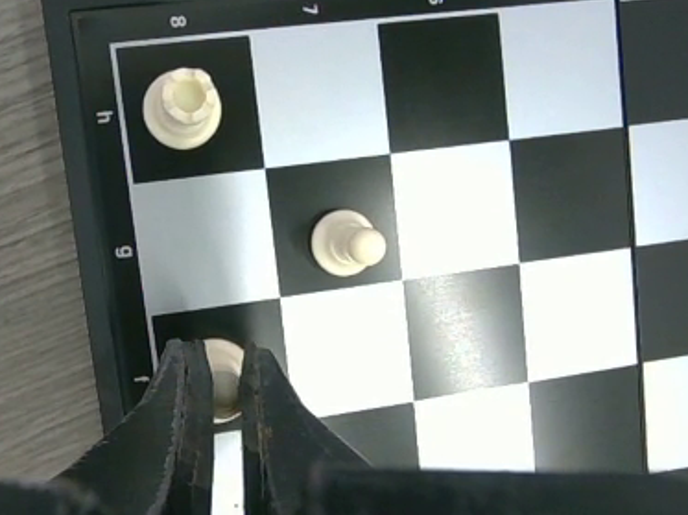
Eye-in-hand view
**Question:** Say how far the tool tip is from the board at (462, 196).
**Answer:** 0.077 metres

